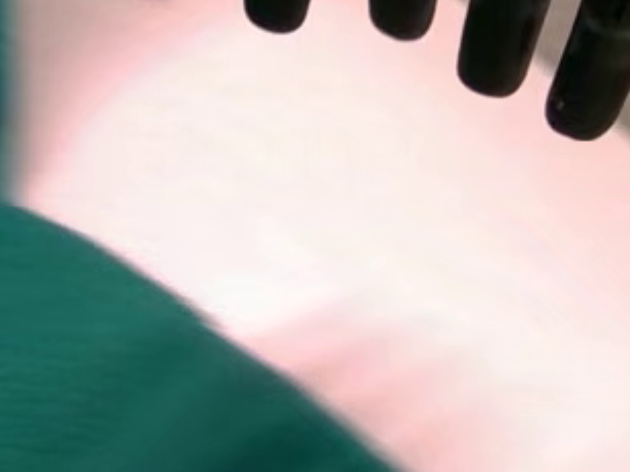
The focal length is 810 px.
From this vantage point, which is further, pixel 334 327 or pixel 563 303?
pixel 563 303

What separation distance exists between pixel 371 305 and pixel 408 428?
0.07 meters

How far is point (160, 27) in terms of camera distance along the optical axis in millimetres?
471

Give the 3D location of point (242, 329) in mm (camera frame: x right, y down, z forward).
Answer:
(-29, 38, 319)

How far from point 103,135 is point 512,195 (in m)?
0.26

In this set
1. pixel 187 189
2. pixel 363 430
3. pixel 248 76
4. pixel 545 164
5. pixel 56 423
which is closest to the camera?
pixel 56 423

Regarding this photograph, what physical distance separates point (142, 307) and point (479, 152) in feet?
0.99

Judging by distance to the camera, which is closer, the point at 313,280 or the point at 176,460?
the point at 176,460

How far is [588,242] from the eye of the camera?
0.50 metres

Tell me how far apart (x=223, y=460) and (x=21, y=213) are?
125 mm

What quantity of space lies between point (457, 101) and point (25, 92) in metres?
0.31

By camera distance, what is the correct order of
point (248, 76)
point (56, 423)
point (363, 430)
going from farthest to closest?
1. point (248, 76)
2. point (363, 430)
3. point (56, 423)

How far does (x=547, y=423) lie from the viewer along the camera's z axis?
14.02 inches

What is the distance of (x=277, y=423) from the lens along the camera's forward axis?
0.29 m

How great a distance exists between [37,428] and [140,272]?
3.25 inches

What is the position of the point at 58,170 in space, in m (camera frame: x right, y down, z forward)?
(-0.112, -0.028, 0.346)

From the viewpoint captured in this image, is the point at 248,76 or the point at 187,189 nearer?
the point at 187,189

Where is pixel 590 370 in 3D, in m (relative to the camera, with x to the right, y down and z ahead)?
(0.134, 0.066, 0.401)

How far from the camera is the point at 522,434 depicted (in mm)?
345

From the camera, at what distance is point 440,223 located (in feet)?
1.45

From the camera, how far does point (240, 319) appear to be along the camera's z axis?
1.059ft

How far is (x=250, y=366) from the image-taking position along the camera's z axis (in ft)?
0.98

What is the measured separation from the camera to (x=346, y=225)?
40.4 cm
